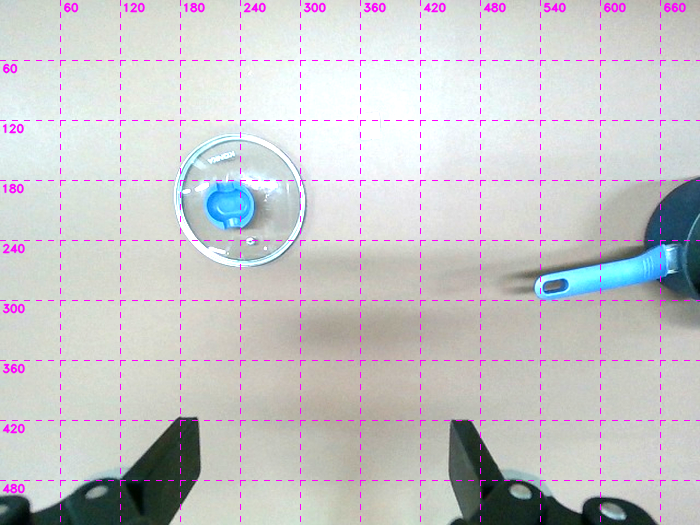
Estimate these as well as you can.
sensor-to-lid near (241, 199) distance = 0.503 metres
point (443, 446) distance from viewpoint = 0.616 metres
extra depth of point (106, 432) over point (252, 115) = 0.103 metres
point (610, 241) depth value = 0.547 metres
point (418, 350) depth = 0.588 metres
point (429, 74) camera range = 0.514 metres
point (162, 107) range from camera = 0.533 metres
